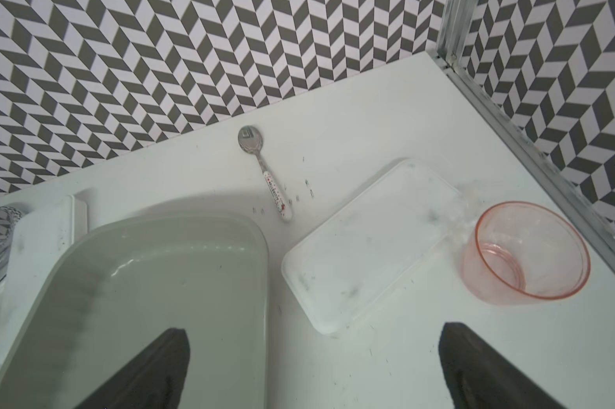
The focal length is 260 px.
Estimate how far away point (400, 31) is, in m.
0.45
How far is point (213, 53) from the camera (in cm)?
41.1
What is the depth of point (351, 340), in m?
0.26
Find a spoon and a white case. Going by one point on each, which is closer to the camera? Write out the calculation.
Spoon: pixel (268, 174), depth ≈ 38.3 cm
White case: pixel (370, 244), depth ≈ 28.8 cm
Comparison: 28.8 < 38.3
Closer: white case
